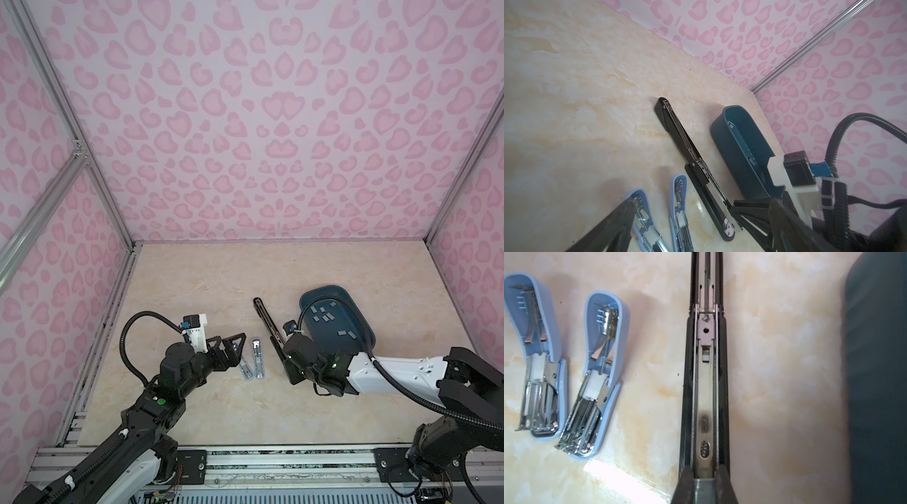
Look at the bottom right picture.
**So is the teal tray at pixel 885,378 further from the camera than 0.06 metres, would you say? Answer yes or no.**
Yes.

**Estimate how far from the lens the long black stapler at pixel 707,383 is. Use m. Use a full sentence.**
The distance from the camera to the long black stapler at pixel 707,383 comes out to 0.12 metres.

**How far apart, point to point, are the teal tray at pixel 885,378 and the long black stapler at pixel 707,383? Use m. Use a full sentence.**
The vector from the teal tray at pixel 885,378 to the long black stapler at pixel 707,383 has a length of 0.09 metres.

